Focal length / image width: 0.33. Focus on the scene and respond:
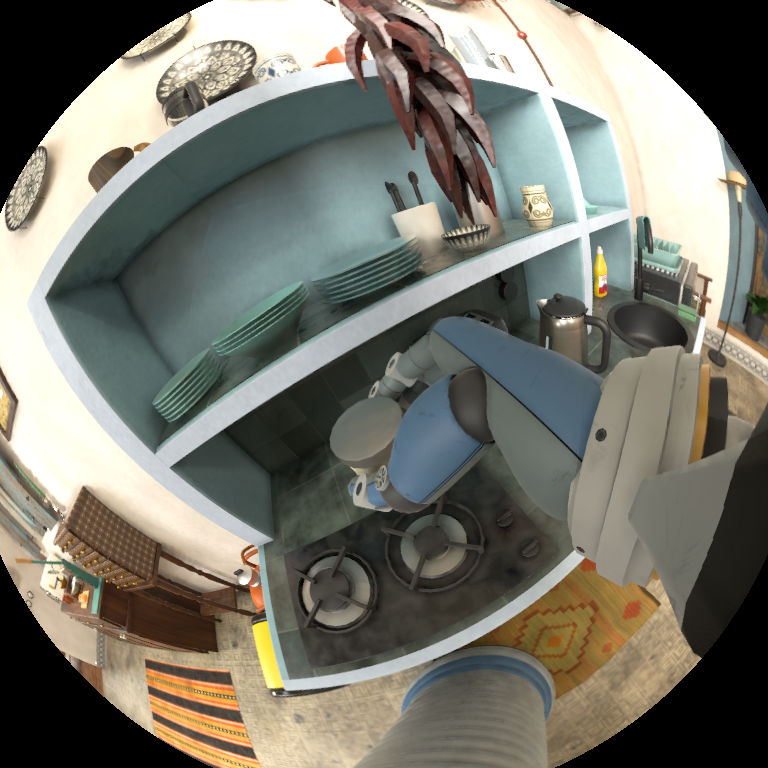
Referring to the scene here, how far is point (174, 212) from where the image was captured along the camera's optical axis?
31.9cm

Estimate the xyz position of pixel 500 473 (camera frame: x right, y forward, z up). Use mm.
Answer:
(252, 484, -193)

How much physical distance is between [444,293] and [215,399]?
436 mm

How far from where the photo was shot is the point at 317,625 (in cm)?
33.1

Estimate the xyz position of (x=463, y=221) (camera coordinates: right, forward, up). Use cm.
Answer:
(19.1, 50.1, 39.0)

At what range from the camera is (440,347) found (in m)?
0.163

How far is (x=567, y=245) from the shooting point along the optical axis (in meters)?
0.525

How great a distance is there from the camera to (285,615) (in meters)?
0.369

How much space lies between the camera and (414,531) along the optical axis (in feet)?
1.471

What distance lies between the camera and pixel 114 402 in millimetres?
271

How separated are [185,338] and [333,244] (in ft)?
1.429

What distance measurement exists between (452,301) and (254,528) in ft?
2.737

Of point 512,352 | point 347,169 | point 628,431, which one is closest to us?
point 628,431

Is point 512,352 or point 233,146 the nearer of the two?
point 512,352

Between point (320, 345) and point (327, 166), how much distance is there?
456 millimetres

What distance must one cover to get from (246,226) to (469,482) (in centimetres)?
75.4

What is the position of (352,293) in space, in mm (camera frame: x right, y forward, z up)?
(-56, 430, 162)

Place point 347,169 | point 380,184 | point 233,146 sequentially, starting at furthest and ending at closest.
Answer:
point 380,184 → point 347,169 → point 233,146

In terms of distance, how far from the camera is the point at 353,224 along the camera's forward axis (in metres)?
0.524

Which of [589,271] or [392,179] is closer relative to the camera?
[392,179]

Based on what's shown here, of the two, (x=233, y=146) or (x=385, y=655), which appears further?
(x=385, y=655)

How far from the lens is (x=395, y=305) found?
39.0 centimetres

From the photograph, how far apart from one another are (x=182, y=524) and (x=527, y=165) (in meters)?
1.809
